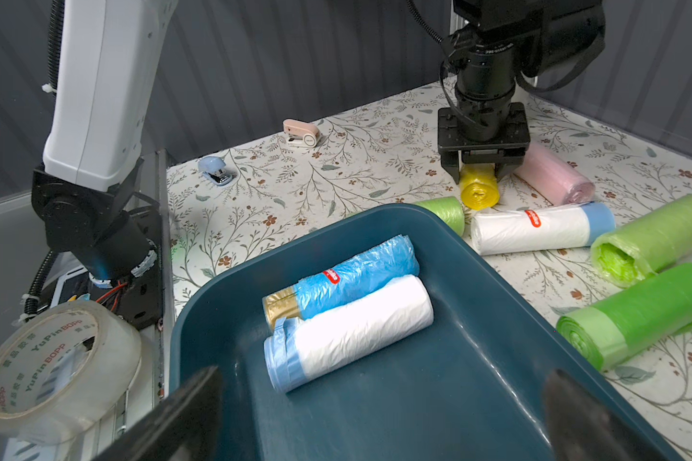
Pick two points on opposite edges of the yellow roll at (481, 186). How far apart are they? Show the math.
Real span: about 4.7 cm
Edges: (460, 189), (497, 184)
Apparent span = sqrt((497 - 460)^2 + (189 - 184)^2) = 37 px
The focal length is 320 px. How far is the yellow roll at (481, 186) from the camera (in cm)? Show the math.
Depth = focal length * real span / apparent span = 320 * 4.7 / 37 = 40.6 cm
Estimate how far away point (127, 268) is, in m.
0.38
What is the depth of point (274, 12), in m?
0.64
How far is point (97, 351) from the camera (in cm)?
26.6
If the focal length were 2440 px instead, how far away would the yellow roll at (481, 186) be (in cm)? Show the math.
Depth = focal length * real span / apparent span = 2440 * 4.7 / 37 = 309.9 cm
